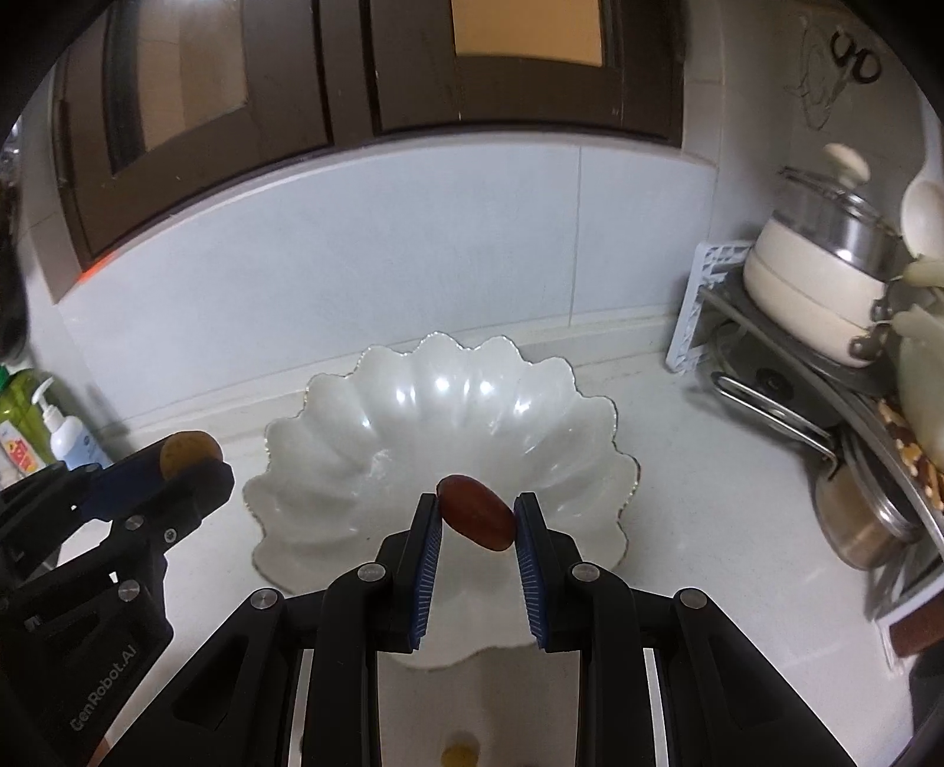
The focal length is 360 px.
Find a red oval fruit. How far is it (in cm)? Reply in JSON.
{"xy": [470, 507], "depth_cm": 11.4}
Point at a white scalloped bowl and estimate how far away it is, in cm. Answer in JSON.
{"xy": [371, 441], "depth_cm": 33.5}
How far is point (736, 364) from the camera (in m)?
0.36
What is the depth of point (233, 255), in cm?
24.9
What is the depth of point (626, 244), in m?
0.34
